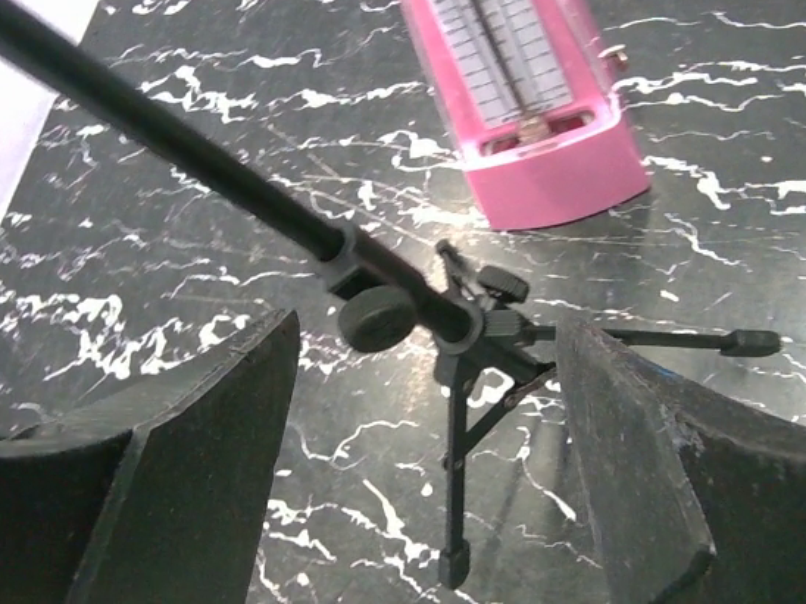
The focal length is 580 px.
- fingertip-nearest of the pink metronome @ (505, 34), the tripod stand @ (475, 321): tripod stand
